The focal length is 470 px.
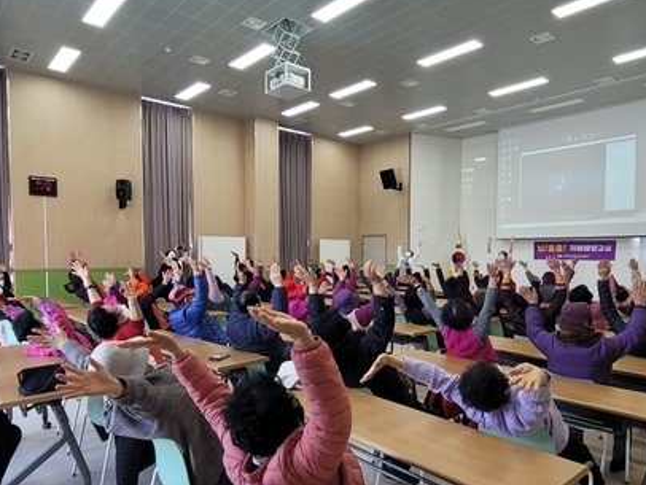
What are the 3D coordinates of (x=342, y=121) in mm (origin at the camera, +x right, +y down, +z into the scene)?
(507, -2939, 11869)

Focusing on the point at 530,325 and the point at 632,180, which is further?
the point at 632,180

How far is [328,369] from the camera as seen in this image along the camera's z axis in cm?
118

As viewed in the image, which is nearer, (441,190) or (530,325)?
(530,325)

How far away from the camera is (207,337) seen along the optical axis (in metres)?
4.81

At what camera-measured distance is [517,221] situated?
11.4 m

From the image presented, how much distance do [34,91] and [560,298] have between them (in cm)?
940

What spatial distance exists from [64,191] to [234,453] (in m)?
9.26

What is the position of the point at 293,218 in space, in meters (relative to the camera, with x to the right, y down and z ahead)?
(-0.76, -0.58, 12.43)

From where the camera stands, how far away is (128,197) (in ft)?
31.8

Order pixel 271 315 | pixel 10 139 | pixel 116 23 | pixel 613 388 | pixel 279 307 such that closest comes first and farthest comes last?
1. pixel 271 315
2. pixel 613 388
3. pixel 279 307
4. pixel 116 23
5. pixel 10 139

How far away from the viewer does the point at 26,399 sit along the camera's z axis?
7.96 feet

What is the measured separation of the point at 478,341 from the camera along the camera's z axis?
326 centimetres

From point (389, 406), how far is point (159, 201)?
9.13 metres

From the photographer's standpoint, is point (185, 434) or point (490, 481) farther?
point (185, 434)

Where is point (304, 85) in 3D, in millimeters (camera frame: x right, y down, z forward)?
(-249, -2191, 6843)

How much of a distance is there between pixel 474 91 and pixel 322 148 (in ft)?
16.1

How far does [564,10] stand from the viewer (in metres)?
6.39

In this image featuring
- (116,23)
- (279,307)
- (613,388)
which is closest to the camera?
(613,388)

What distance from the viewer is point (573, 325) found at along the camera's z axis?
3.09m

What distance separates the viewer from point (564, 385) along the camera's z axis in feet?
8.71

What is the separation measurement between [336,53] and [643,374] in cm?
660

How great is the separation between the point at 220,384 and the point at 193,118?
10119 millimetres
